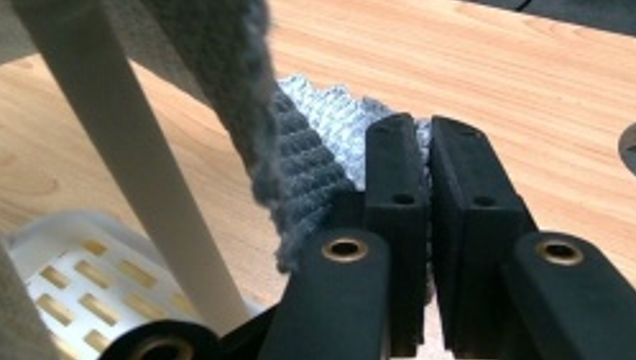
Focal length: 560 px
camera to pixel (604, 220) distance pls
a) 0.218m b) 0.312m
a)

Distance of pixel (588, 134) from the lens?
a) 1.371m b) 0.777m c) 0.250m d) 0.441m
c)

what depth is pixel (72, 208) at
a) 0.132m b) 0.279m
b)

